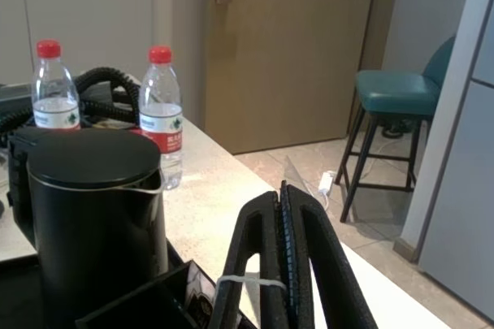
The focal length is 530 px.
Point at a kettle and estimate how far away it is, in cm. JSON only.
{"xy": [96, 218], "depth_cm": 44.6}
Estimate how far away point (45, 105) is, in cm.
76.9
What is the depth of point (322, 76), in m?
2.956
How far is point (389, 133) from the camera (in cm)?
288.6
